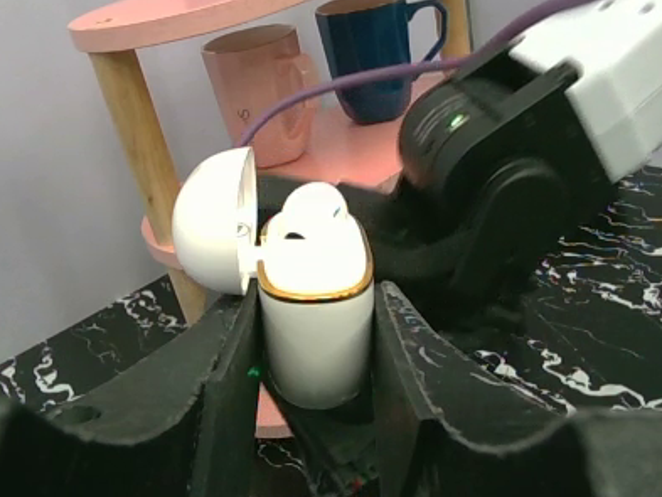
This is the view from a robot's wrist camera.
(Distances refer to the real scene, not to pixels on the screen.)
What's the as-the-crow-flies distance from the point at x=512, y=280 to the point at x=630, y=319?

I'd say 0.424 m.

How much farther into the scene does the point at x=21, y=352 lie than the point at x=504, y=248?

By about 0.526 m.

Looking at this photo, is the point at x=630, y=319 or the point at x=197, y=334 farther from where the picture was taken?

I think the point at x=630, y=319.

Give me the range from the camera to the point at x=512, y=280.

0.254 m.

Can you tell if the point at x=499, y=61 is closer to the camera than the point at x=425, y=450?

No

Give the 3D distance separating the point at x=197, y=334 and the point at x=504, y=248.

It comes to 0.159 m.

